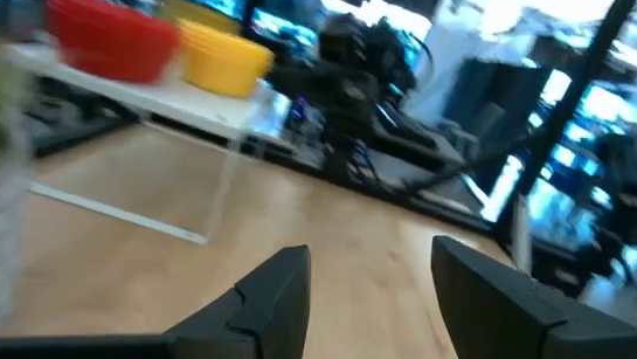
Given 7 inches, is the red bowls @ <113, 34> nearer the camera than that? (yes/no)
No
What's the depth of the point at <383, 161> in this frame? In inches, please. Number only.
43.0
If you measured from the camera, would the point at <331, 133> or the point at <151, 202> be closer?
point at <151, 202>
which one is more distant the point at <492, 345> or the point at <208, 221>
point at <208, 221>
In this picture, how far from the camera is the point at <62, 179>? In inches, please. Number only.
17.1
